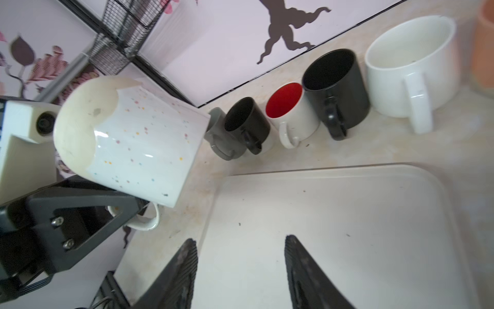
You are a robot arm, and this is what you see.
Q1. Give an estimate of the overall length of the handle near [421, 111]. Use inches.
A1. 2.6

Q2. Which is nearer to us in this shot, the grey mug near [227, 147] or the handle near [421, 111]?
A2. handle

